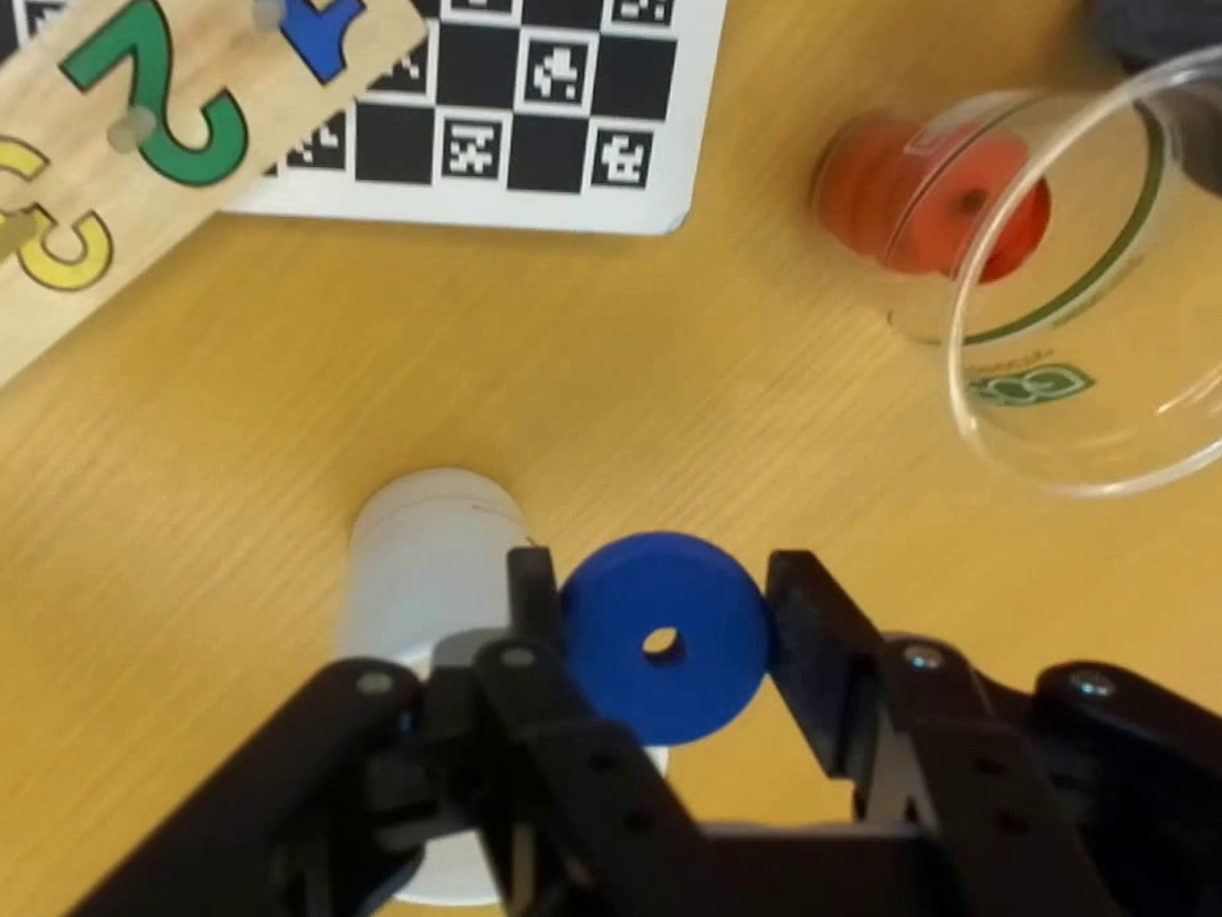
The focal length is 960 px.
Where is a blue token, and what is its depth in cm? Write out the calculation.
Position in the image: (666, 592)
Edges: (646, 533), (688, 743)
Apparent span = sqrt((688 - 646)**2 + (743 - 533)**2) = 214 px
Real span ~ 3.7 cm
Distance from the camera = focal length * real span / apparent span = 960 * 3.7 / 214 = 16.6 cm
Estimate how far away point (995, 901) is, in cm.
7.6
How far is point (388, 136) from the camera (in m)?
0.25
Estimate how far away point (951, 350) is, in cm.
20.2
